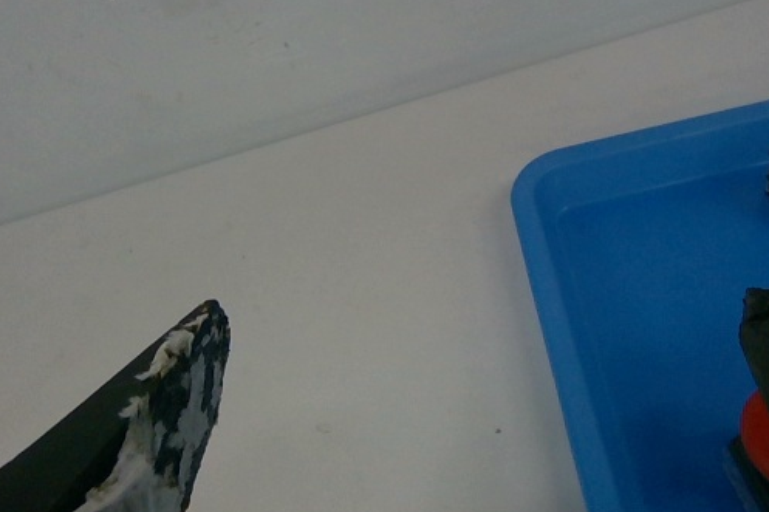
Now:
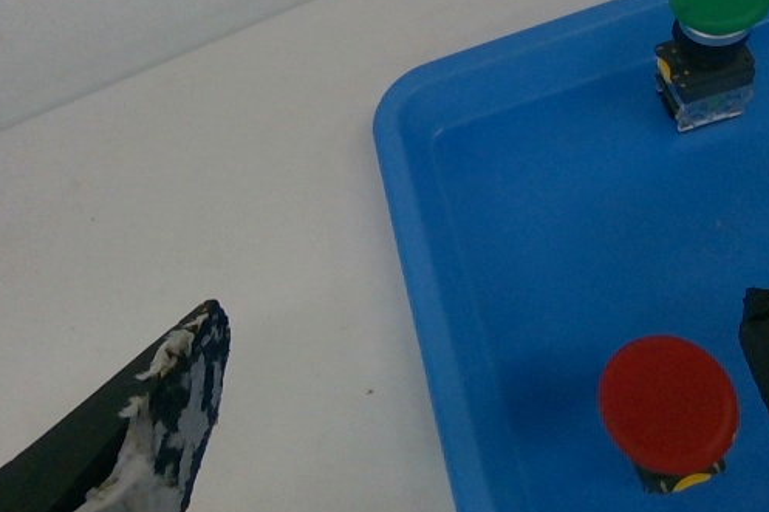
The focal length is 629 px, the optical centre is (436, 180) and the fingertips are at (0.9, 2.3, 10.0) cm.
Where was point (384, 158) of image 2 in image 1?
[521, 224]
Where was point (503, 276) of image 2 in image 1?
[626, 338]
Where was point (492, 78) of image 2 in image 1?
[616, 166]
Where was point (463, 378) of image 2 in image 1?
[598, 417]
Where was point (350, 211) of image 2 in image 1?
[482, 270]
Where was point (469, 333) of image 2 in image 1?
[597, 383]
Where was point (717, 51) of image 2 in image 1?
out of view
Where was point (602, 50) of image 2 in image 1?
[714, 152]
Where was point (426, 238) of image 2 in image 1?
[562, 294]
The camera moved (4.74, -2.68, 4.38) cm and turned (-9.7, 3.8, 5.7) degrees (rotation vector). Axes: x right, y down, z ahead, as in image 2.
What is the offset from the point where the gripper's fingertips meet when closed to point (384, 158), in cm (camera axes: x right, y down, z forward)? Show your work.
In image 1: (521, 224)
Lens distortion: small
Corrected for the turn = (521, 224) rotated by (9.7, -3.8, -5.7) degrees = (478, 111)
Parallax in x = 478 - 384 = 94 px
Pixels from centre = 478 - 436 = 42 px
Depth = (focal length · move right - pixels from centre · move ahead) / parallax = (629 · 4.74 - 42 · 4.38) / 94 = (2981.46 - 183.96) / 94 = 2797.5 / 94 = 29.8 cm
Right of the camera = (x - centre x) · depth / focal length = (384 - 436) · 29.8 / 629 = -2.5 cm
Down from the camera = (y - centre y) · depth / focal length = (158 - 180) · 29.8 / 629 = -1.0 cm
From the fingertips = (right, down, depth) - fingertips = (-2.5, -1.0, 29.8) - (0.9, 2.3, 10.0) = (-3.4, -3.3, 19.8) cm
Is that point where the fingertips would close? no
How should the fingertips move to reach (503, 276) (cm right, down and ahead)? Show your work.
In image 1: (626, 338)
Lens distortion: small
Corrected for the turn = (626, 338) rotated by (9.7, -3.8, -5.7) degrees = (586, 210)
Parallax in x = 586 - 503 = 83 px
Pixels from centre = 586 - 436 = 150 px
Depth = (focal length · move right - pixels from centre · move ahead) / parallax = (629 · 4.74 - 150 · 4.38) / 83 = (2981.46 - 657) / 83 = 2324.46 / 83 = 28.0 cm
Right of the camera = (x - centre x) · depth / focal length = (503 - 436) · 28.0 / 629 = 3.0 cm
Down from the camera = (y - centre y) · depth / focal length = (276 - 180) · 28.0 / 629 = 4.3 cm
From the fingertips = (right, down, depth) - fingertips = (3.0, 4.3, 28.0) - (0.9, 2.3, 10.0) = (2.1, 2.0, 18.0) cm
Is that point where the fingertips would close? no
